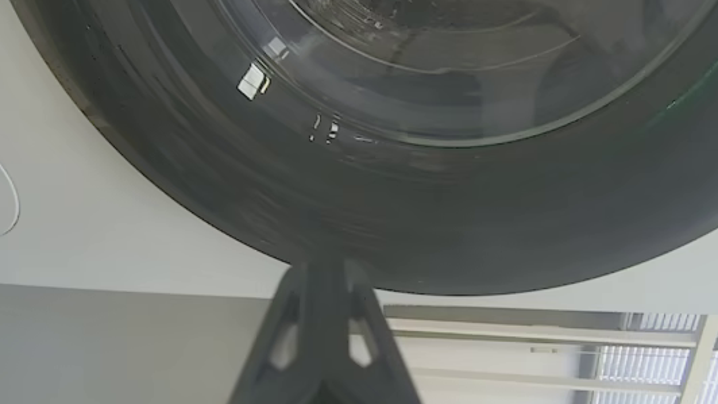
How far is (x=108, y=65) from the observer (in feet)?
1.144

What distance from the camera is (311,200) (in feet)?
1.293

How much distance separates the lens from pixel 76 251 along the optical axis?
1.656 ft

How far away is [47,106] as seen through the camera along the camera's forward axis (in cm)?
42.4

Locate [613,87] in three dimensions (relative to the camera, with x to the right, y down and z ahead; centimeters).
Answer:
(13.7, -6.1, 35.2)

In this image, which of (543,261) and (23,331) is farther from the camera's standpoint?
(23,331)

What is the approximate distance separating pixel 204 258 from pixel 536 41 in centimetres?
28.1

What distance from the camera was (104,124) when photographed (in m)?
0.371

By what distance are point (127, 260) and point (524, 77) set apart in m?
0.321

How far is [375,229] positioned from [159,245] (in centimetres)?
18.3

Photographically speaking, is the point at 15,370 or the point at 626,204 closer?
the point at 626,204

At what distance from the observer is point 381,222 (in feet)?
1.289

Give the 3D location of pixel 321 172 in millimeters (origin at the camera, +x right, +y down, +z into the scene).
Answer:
(-21, -17, 389)

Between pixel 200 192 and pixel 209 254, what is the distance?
0.102 meters

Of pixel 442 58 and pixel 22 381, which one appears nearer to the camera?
pixel 442 58

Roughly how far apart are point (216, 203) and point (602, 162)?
22.3 centimetres

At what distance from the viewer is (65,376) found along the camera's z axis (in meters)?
0.743

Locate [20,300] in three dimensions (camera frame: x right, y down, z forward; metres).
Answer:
(-0.344, 0.101, 0.665)

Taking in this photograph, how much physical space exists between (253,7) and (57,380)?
0.542 metres

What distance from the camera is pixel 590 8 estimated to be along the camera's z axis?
0.346m

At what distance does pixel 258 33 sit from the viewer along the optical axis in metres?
0.381
